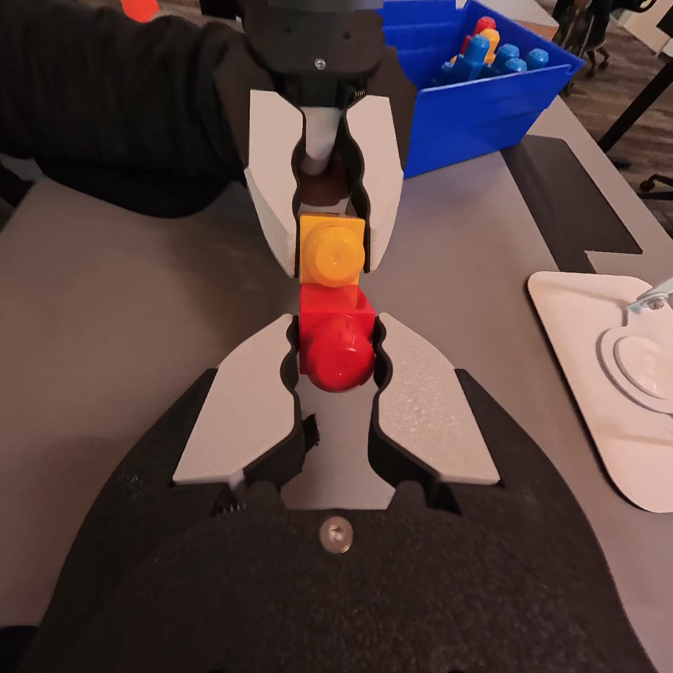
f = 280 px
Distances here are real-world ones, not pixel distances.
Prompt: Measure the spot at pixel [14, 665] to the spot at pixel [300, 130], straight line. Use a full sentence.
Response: The spot at pixel [300, 130] lies at a distance from the spot at pixel [14, 665] of about 285 millimeters.

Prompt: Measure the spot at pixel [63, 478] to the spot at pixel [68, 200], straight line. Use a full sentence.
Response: The spot at pixel [68, 200] lies at a distance from the spot at pixel [63, 478] of about 261 millimeters.

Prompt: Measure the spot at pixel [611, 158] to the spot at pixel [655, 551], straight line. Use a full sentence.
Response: The spot at pixel [655, 551] lies at a distance from the spot at pixel [611, 158] of about 2722 millimeters.

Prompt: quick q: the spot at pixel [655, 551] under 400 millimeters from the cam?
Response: Yes

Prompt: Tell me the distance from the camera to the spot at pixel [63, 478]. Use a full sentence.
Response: The estimated depth of the spot at pixel [63, 478] from the camera is 175 millimeters.

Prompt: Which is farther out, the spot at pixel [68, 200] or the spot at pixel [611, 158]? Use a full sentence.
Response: From the camera's viewpoint, the farther of the spot at pixel [68, 200] and the spot at pixel [611, 158] is the spot at pixel [611, 158].

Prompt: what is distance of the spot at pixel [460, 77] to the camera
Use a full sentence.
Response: The camera's distance to the spot at pixel [460, 77] comes out to 381 millimeters.

